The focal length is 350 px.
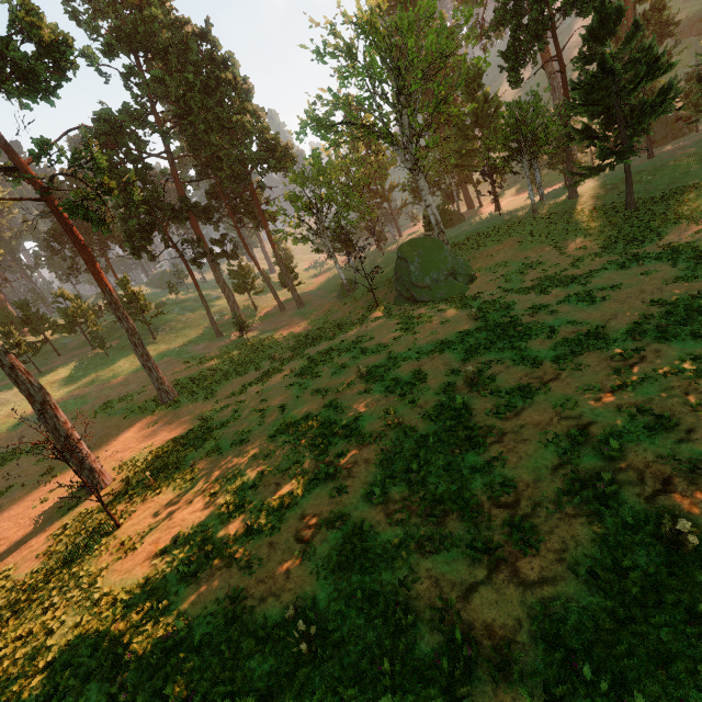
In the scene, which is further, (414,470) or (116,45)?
(116,45)

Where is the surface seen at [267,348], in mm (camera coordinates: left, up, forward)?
(8449, 276, 35344)

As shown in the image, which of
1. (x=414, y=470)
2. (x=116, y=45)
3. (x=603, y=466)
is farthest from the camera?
(x=116, y=45)

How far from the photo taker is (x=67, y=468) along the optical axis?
22703 millimetres

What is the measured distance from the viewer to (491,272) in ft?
97.5

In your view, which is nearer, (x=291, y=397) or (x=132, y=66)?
(x=291, y=397)

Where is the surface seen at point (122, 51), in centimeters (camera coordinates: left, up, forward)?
(2109, 2767, 3238)

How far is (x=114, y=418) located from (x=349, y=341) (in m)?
19.7

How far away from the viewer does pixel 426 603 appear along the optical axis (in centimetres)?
793

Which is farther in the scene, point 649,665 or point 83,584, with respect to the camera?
point 83,584

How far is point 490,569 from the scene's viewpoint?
26.6 ft

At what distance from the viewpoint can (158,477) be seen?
17.7 meters

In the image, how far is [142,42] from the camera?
1270 inches

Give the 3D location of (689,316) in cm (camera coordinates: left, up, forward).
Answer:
(-1436, 147, 1489)

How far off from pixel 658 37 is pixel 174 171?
5685cm

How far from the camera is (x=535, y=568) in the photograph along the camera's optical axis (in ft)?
25.6

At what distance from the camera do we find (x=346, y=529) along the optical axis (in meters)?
10.6

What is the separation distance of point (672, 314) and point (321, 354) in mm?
19568

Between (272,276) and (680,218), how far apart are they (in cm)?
6024

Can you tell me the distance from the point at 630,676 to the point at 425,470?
6.40m

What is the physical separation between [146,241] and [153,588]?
35373 millimetres

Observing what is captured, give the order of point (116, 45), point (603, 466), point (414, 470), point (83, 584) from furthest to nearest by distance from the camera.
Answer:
1. point (116, 45)
2. point (83, 584)
3. point (414, 470)
4. point (603, 466)

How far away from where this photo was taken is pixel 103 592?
11719 mm
